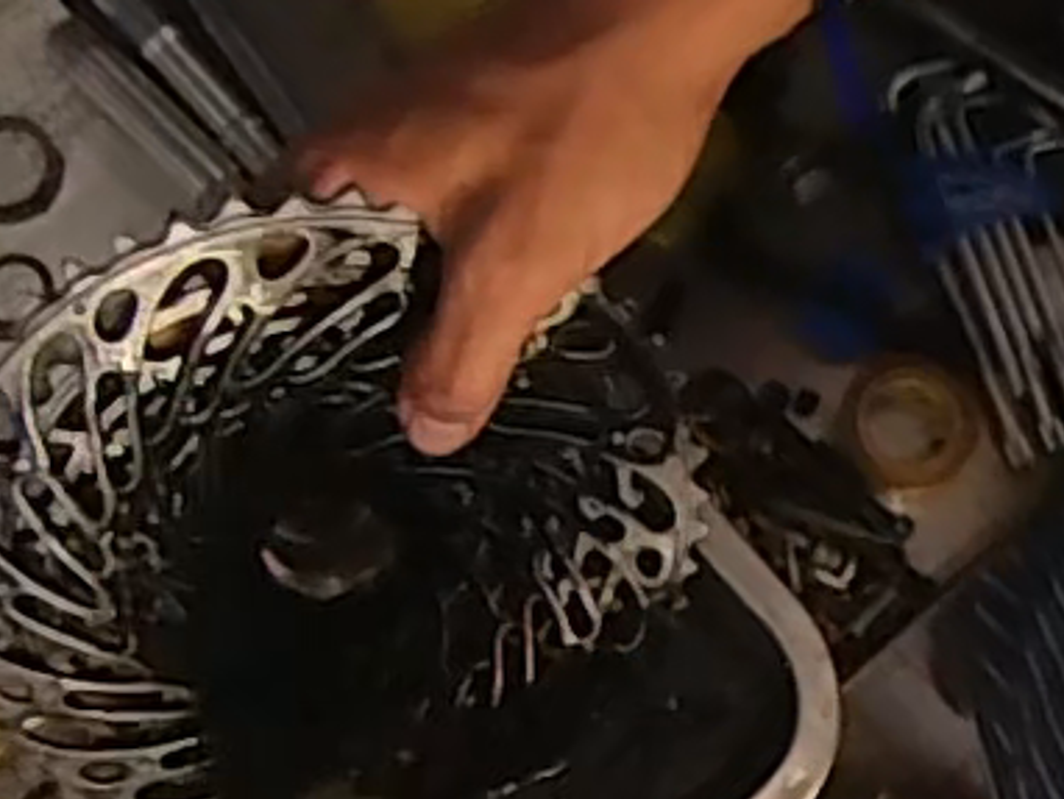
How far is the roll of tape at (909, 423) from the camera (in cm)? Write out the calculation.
Endpoints: (838, 423), (982, 423)
True span ≈ 4.3 cm
Span in pixels = 982 − 838 = 144 px
Focal length ≈ 1560 px
Distance from the camera = focal length × true span / span in pixels = 1560 × 4.3 / 144 = 46.6 cm
